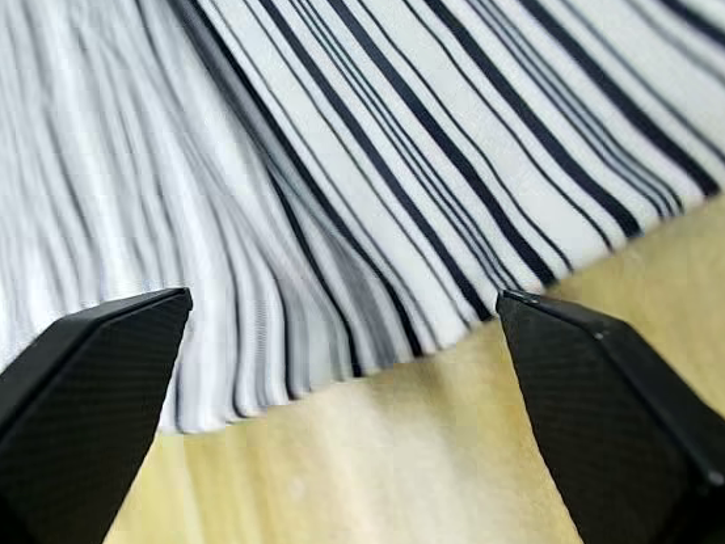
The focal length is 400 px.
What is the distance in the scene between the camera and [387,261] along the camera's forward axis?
0.375ft

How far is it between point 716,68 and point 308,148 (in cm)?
10.2

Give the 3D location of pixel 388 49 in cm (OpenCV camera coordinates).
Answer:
(0.8, -6.5, 11.8)

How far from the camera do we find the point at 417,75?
0.115 m

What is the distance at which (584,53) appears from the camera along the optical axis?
3.92 inches

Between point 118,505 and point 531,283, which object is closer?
point 118,505

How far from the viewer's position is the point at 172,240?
0.135 m

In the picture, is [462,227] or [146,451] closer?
[146,451]

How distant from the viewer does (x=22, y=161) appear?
163mm

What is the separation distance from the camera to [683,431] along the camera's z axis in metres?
0.049

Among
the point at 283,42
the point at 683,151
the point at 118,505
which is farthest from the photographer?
the point at 283,42

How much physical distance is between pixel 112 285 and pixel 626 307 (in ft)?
0.524

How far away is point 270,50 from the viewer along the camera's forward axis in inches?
5.14

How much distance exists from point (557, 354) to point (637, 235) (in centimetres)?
4.3

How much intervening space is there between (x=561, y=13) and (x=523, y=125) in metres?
0.028

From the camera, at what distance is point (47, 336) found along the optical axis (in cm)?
6.2

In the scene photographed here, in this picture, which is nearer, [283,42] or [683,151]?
[683,151]

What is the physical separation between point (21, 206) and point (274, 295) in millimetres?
124

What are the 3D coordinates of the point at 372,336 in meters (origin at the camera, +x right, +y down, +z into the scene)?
(0.003, 0.019, 0.115)

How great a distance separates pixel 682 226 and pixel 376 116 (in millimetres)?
81

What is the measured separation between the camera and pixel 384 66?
11.8 cm

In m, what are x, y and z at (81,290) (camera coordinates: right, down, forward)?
(-0.105, 0.007, 0.147)

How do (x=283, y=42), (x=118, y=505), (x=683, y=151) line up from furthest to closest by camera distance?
(x=283, y=42) → (x=683, y=151) → (x=118, y=505)
